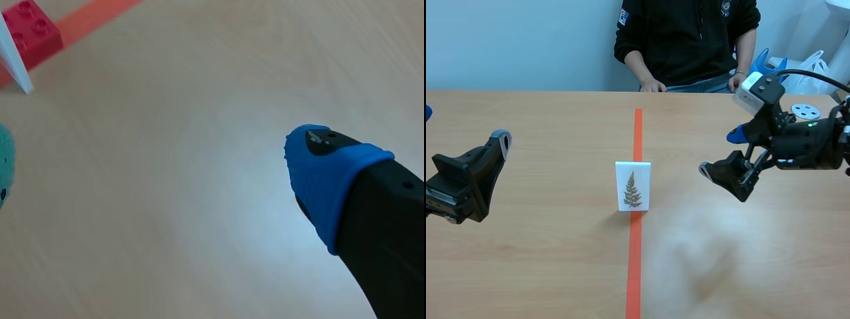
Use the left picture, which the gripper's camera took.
The distance of pixel (x=93, y=123) from the red brick near (x=31, y=25) is about 3 inches.
The image puts the red brick near (x=31, y=25) at a depth of 9 inches.
The z-distance from the camera to pixel (x=216, y=31) is 10 inches.
Pixel (x=11, y=275) lies at roughly 8 inches from the camera.
The z-distance from the camera to pixel (x=93, y=123) is 9 inches.
Between pixel (x=207, y=19) and pixel (x=11, y=156), the greater distance from the camera belongs to pixel (x=207, y=19).
In camera coordinates, pixel (x=375, y=115) has a depth of 10 inches.
